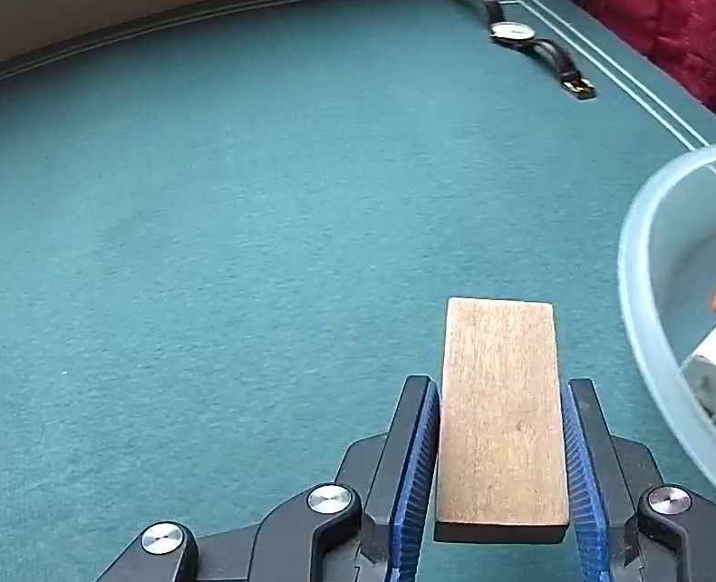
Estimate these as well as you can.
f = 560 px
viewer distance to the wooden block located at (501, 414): 11.1 cm
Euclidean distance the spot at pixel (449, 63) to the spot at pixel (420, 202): 13.7 cm
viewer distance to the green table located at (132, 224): 25.9 cm
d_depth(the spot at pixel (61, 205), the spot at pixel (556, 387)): 16.0 cm
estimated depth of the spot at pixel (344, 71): 33.7 cm
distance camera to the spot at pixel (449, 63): 33.7 cm
